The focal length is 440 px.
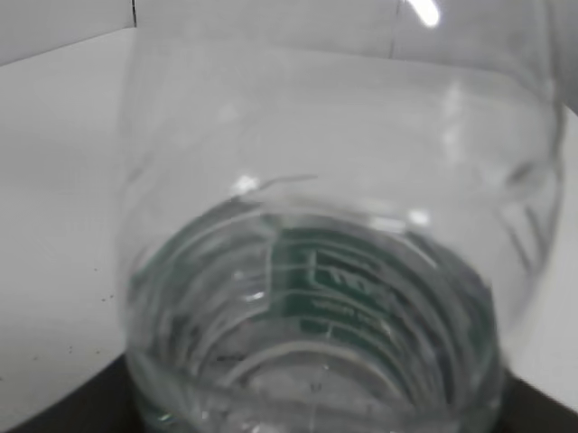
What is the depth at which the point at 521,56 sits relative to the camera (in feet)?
1.868

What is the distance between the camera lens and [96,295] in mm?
185

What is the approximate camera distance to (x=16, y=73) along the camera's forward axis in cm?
43.0

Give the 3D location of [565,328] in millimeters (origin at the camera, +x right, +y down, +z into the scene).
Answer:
(117, 54, 190)

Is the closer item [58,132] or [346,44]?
[58,132]

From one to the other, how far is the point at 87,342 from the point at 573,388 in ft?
0.584

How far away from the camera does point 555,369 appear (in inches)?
6.71

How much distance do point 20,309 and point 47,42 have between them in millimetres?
453

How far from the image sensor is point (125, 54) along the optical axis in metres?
0.536

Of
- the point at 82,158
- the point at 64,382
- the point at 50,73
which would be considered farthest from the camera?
the point at 50,73

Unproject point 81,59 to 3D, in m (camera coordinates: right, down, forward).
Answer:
(-0.229, -0.157, 0.494)

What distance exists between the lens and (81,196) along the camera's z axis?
0.827 ft

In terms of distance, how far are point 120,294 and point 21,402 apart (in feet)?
0.176

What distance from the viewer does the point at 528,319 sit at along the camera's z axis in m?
0.193

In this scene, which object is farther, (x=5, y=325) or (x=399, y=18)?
(x=399, y=18)

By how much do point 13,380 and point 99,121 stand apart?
0.801 feet

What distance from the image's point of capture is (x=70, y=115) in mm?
355

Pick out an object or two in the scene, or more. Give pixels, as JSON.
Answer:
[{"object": "bottle wall", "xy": [316, 253]}]
